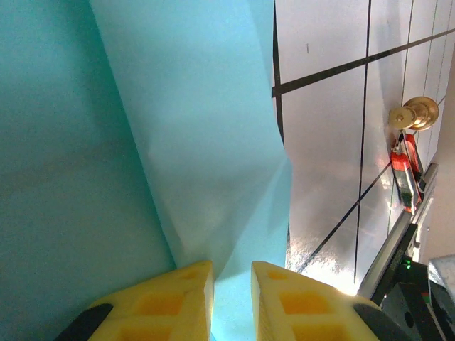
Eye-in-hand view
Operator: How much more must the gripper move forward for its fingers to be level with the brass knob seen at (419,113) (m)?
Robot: Roughly 0.167m.
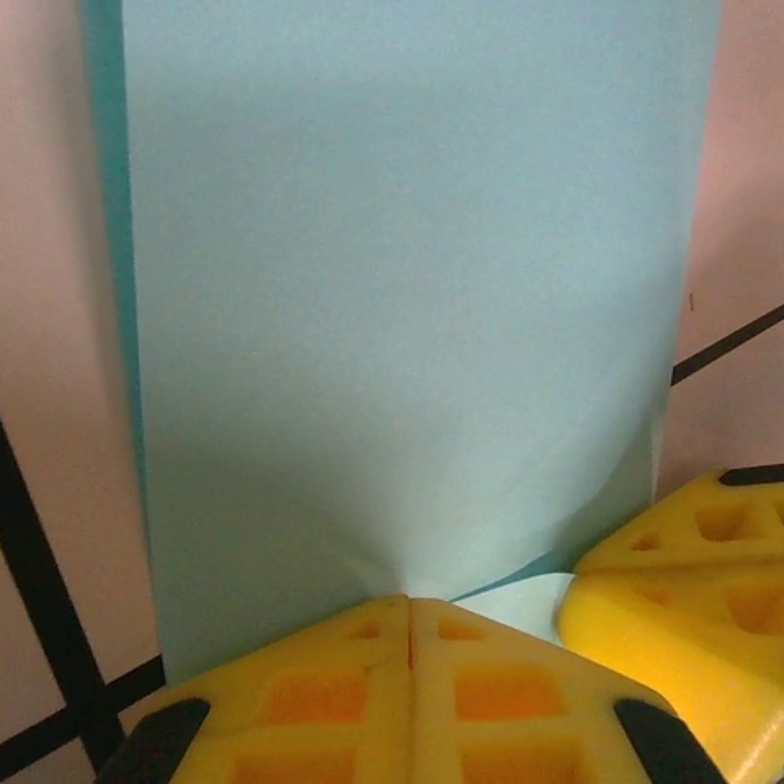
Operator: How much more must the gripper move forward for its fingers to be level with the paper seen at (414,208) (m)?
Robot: Roughly 0.018m.
